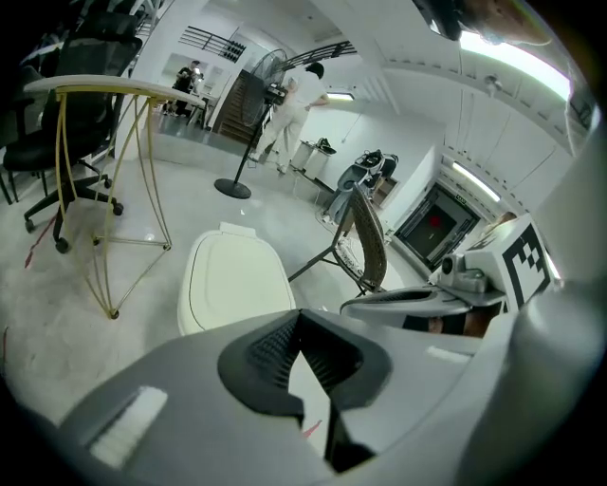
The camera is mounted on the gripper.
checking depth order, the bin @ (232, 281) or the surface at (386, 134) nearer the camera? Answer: Looking at the bin @ (232, 281) and the surface at (386, 134), the camera sits closer to the bin @ (232, 281).
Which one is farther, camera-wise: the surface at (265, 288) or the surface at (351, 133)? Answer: Of the pair the surface at (265, 288) and the surface at (351, 133), the one farther out is the surface at (351, 133).
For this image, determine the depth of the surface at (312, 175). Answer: The picture puts the surface at (312, 175) at a depth of 11.6 feet.
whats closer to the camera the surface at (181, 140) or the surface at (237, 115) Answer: Between the surface at (181, 140) and the surface at (237, 115), the one closer to the camera is the surface at (181, 140).
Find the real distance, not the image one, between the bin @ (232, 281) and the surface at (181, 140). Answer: The vector from the bin @ (232, 281) to the surface at (181, 140) has a length of 6.0 feet.
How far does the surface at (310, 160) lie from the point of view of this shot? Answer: From where the picture was taken, the surface at (310, 160) is about 11.6 feet away.
